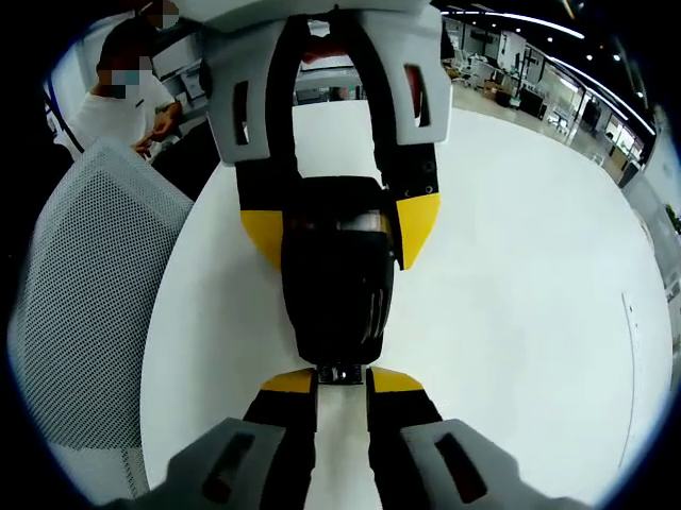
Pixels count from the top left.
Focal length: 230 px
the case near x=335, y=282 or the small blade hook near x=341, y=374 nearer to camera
the case

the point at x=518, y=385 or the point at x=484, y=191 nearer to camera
the point at x=518, y=385

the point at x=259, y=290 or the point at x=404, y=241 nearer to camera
the point at x=404, y=241

